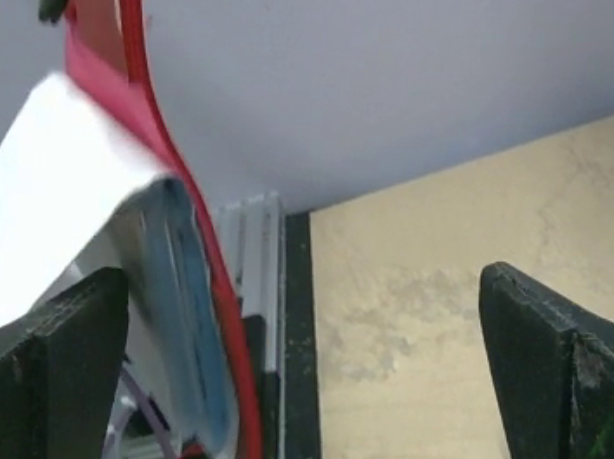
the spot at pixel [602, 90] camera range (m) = 0.726
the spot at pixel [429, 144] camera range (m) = 0.767
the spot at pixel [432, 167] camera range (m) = 0.785
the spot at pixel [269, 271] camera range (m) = 0.719
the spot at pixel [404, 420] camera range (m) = 0.528
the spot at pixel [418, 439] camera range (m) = 0.512
